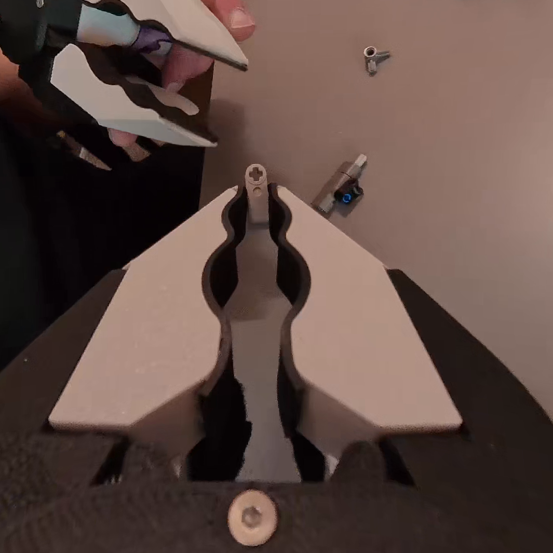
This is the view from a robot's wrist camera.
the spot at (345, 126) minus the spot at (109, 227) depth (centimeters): -4
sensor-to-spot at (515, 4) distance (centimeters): 22
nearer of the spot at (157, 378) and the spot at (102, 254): spot at (157, 378)
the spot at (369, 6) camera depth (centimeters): 28
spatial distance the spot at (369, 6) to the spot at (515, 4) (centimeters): 10
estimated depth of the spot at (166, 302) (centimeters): 9
